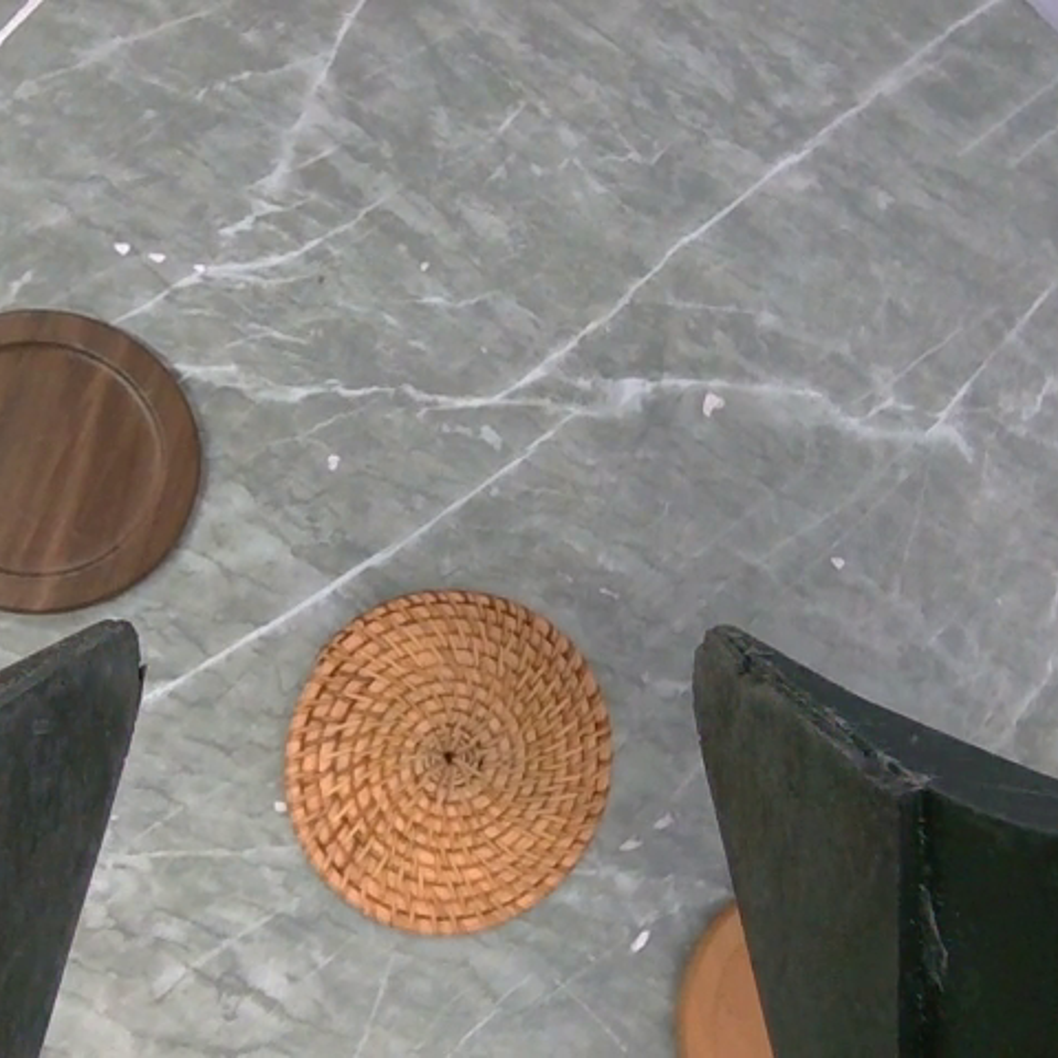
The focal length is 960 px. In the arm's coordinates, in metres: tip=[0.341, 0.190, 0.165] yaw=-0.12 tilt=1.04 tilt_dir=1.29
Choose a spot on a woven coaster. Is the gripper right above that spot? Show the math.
Woven coaster: at (450, 726)
Spot straight below the gripper: (308, 659)
Gap right in the image: about 0.045 m
Gap up in the image: about -0.021 m
Image right, in the arm's axes = (cos(yaw), sin(yaw)) = (cos(-0.12), sin(-0.12)) = (0.993, -0.120)
Image up, in the arm's axes = (-sin(yaw), cos(yaw)) = (0.120, 0.993)
Move = gap right * image right + gap up * image up = 0.045 * (0.993, -0.120) + (-0.021) * (0.120, 0.993) = (0.042, -0.026) m
New position = tip + move = (0.341, 0.190) + (0.042, -0.026) = (0.383, 0.164) m
Distance to move = sqrt(0.042^2 + (-0.026)^2) = 0.049 m
Lined up (within 0.02 m)? 0.049 >= 0.02, so no
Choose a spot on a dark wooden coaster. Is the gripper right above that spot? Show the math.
Dark wooden coaster: at (34, 424)
Spot straight below the gripper: (308, 659)
Gap right in the image: about -0.083 m
Gap up in the image: about 0.069 m
Image right, in the arm's axes = (cos(yaw), sin(yaw)) = (cos(-0.12), sin(-0.12)) = (0.993, -0.120)
Image up, in the arm's axes = (-sin(yaw), cos(yaw)) = (0.120, 0.993)
Move = gap right * image right + gap up * image up = -0.083 * (0.993, -0.120) + 0.069 * (0.120, 0.993) = (-0.074, 0.078) m
New position = tip + move = (0.341, 0.190) + (-0.074, 0.078) = (0.267, 0.268) m
Distance to move = sqrt((-0.074)^2 + 0.078^2) = 0.108 m
Lined up (within 0.02 m)? 0.108 >= 0.02, so no
